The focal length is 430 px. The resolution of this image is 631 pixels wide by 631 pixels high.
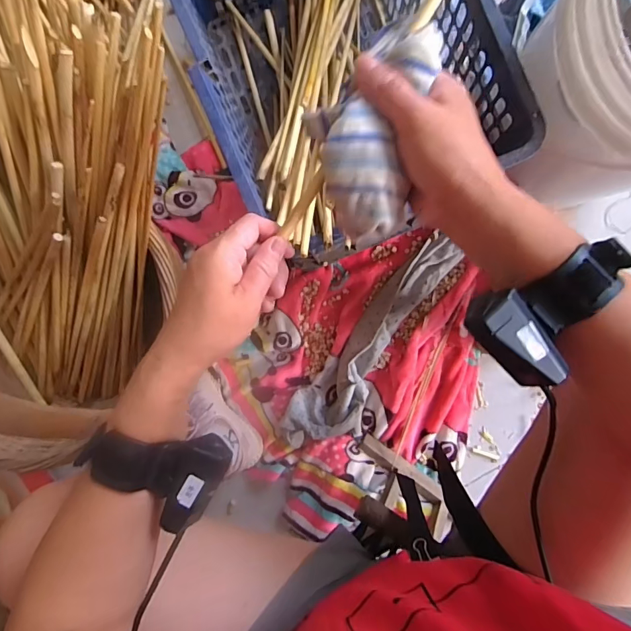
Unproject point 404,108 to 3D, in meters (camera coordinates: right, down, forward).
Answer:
(0.054, -0.126, 0.259)

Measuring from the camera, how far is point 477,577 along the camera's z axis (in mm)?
311

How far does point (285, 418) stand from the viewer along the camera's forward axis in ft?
2.467

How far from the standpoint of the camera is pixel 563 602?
0.781ft

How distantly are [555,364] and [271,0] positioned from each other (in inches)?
31.13

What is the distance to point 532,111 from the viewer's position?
18.35 inches

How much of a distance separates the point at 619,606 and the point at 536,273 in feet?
1.055

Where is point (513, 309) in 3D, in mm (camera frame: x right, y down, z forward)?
(120, -4, 257)

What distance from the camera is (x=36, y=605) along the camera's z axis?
0.938ft

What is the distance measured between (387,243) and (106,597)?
0.633 m

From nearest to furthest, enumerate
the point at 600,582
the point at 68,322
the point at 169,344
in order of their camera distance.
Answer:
the point at 169,344
the point at 600,582
the point at 68,322

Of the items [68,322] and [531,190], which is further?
[531,190]

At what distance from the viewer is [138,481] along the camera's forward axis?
1.003 feet

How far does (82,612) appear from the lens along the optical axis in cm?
29.3

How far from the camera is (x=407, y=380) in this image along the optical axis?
0.742 m

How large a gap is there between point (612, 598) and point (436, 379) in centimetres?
41.2

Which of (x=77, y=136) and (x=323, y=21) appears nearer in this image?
(x=77, y=136)

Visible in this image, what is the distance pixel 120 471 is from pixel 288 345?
475 millimetres

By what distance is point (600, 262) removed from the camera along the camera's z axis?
0.834 ft

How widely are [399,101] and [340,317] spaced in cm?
53.3

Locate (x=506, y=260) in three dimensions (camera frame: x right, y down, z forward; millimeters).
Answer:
(123, -35, 274)

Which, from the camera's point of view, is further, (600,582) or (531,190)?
(531,190)

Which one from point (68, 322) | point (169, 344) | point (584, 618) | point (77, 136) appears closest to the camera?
point (584, 618)
